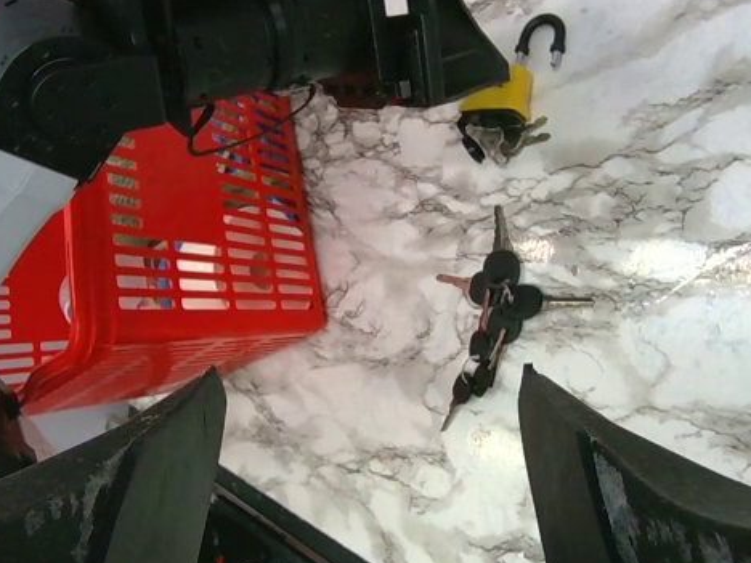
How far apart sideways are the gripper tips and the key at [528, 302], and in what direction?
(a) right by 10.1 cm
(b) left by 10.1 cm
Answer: (a) right by 10.1 cm
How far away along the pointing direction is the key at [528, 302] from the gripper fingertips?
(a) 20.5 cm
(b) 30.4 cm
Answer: (a) 20.5 cm
